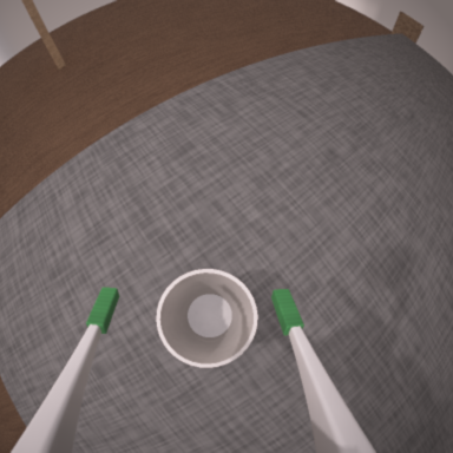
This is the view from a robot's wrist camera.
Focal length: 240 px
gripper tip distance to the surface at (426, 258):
37 centimeters
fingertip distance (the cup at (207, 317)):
14 centimeters
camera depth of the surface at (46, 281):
28 centimeters
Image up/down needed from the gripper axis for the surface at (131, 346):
down
